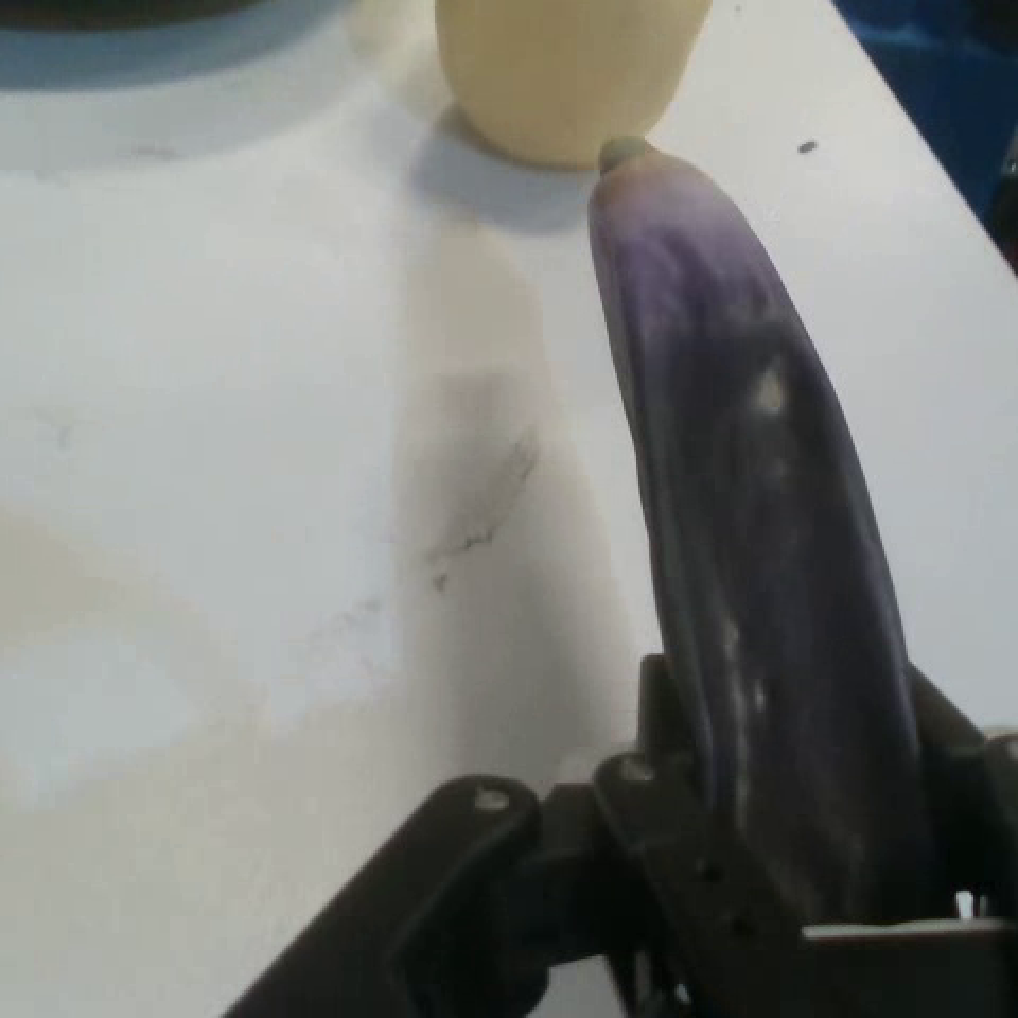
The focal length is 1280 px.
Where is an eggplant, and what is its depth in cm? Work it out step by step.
Pixel: (777, 599)
Opposite edges: (653, 550), (870, 511)
Size in pixels = √((870 - 653)² + (550 - 511)²) = 220 px
True size ≈ 2.8 cm
Depth = focal length × true size / size in pixels = 1280 × 2.8 / 220 = 16.3 cm
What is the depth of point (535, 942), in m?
0.136
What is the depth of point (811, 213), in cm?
37.2
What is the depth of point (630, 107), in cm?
32.3
